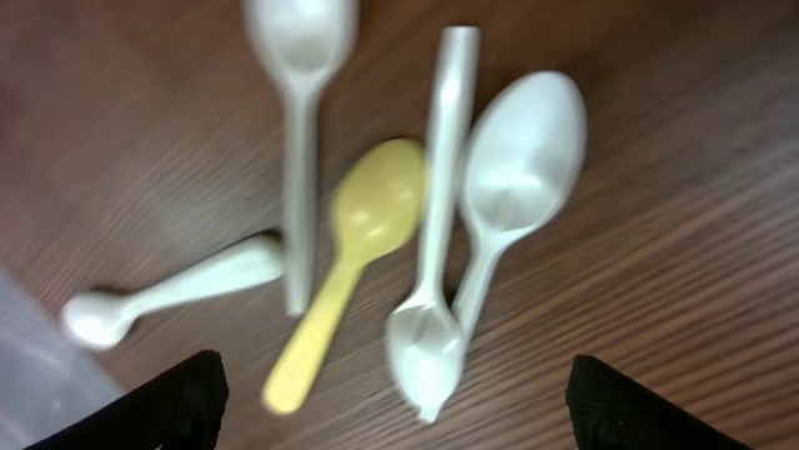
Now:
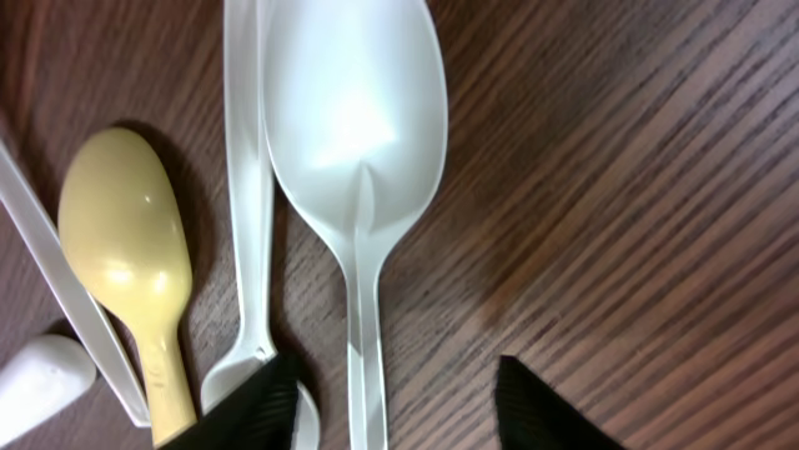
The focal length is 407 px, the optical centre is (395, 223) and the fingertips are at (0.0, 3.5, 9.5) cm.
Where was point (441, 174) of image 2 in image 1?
[557, 207]
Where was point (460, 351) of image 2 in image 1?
[532, 320]
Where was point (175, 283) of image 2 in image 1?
[390, 238]
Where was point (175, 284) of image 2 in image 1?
[390, 238]
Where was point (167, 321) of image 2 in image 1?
[364, 254]
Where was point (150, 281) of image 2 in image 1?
[374, 228]
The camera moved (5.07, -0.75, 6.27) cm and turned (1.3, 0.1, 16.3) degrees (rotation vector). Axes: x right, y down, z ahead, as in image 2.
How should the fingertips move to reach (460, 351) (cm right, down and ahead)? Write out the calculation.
Same point in image 1: (532, 320)
Lens distortion: small
With the camera's turn undone = (532, 320) rotated by (-1.3, -0.1, -16.3) degrees = (555, 287)
Parallax in x = 555 − 460 = 95 px
Pixels from centre = 555 − 395 = 160 px
Depth = (focal length × move right − pixels from centre × move ahead) / parallax = (407 × 5.07 − 160 × 6.27) / 95 = (2063.49 − 1003.2) / 95 = 1060.29 / 95 = 11.2 cm
Right of the camera = (x − centre x) × depth / focal length = (460 − 395) × 11.2 / 407 = 1.8 cm
Down from the camera = (y − centre y) × depth / focal length = (351 − 223) × 11.2 / 407 = 3.5 cm
From the fingertips = (right, down, depth) − fingertips = (1.8, 3.5, 11.2) − (0.0, 3.5, 9.5) = (1.8, 0.0, 1.7) cm
Between the fingers? no
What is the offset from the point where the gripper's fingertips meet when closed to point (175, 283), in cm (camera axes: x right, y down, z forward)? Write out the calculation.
Same point in image 1: (390, 238)
Lens distortion: small
With the camera's turn undone = (390, 238) rotated by (-1.3, -0.1, -16.3) degrees = (395, 248)
Parallax in x = 395 − 175 = 220 px
Pixels from centre = 395 − 395 = 0 px
Depth = (focal length × move right − pixels from centre × move ahead) / parallax = (407 × 5.07 − 0 × 6.27) / 220 = (2063.49 − 0) / 220 = 2063.49 / 220 = 9.4 cm
Right of the camera = (x − centre x) × depth / focal length = (175 − 395) × 9.4 / 407 = -5.1 cm
Down from the camera = (y − centre y) × depth / focal length = (283 − 223) × 9.4 / 407 = 1.4 cm
From the fingertips = (right, down, depth) − fingertips = (-5.1, 1.4, 9.4) − (0.0, 3.5, 9.5) = (-5.1, -2.1, -0.1) cm
Between the fingers? no
